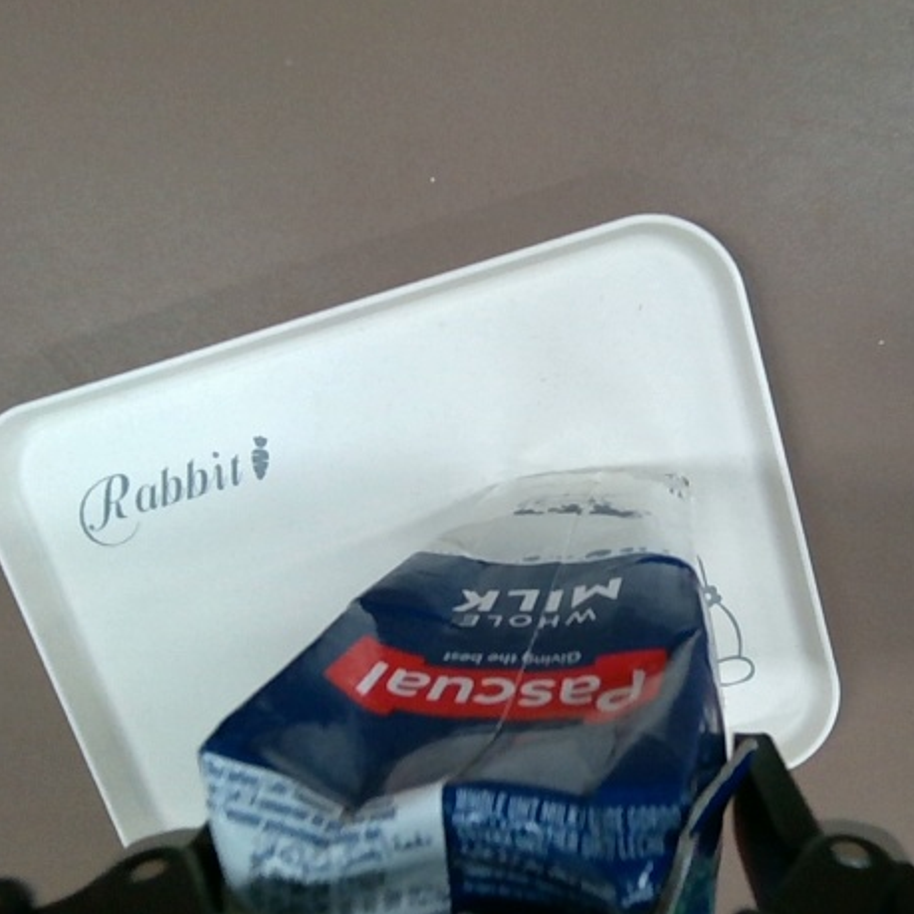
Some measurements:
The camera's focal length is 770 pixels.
What is the forward (approach-axis) distance from the jaw tips to the tray seen at 329,449? Roughly is fine.
13 centimeters
Current distance from fingertips to the carton seen at 488,729? Roughly is fine.
6 centimeters
how far up or down should you move the gripper, in its own frame, to line up on the tray seen at 329,449? Roughly is fine.
5 centimeters up
what's the side-to-side gap from the fingers to the tray seen at 329,449
Roughly is fine.
8 centimeters to the left
